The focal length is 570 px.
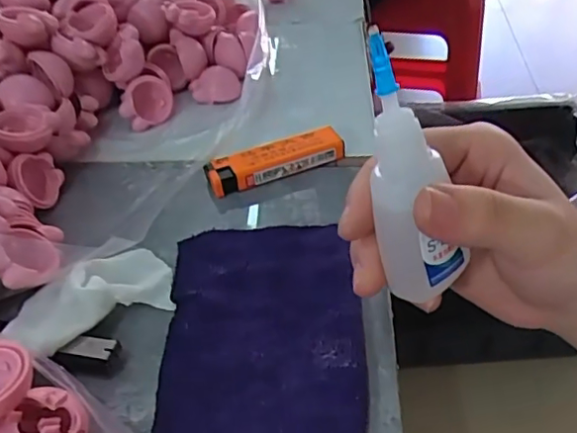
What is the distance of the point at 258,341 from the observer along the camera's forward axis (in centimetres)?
24.2

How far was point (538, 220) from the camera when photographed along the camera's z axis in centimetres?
19.0

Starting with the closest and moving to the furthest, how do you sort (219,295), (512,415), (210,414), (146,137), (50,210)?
(210,414) → (219,295) → (50,210) → (146,137) → (512,415)

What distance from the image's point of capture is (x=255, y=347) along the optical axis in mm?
239

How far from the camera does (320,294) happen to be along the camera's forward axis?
26.0cm

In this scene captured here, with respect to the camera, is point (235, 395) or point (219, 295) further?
point (219, 295)

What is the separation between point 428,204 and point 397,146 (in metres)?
0.021

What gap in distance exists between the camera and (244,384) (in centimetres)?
22.5

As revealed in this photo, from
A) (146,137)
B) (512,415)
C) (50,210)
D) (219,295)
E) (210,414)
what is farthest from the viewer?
(512,415)

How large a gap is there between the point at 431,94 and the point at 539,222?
1.699 meters

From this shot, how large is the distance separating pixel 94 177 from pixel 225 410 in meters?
0.186

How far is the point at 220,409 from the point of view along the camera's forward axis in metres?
0.217

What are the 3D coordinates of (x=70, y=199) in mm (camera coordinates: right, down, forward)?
(-121, -8, 332)

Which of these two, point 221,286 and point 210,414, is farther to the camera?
point 221,286

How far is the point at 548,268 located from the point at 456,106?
104.1cm

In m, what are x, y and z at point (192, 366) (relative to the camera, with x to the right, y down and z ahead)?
(-0.040, 0.063, 0.234)

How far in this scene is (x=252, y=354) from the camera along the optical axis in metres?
0.236

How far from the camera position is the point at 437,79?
174.9 cm

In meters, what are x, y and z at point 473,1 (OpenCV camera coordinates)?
(0.418, -0.475, 1.325)

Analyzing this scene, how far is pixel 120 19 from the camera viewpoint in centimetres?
39.5

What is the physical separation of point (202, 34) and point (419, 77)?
1446 millimetres

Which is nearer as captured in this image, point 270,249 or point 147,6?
point 270,249

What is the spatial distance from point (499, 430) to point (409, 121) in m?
1.176
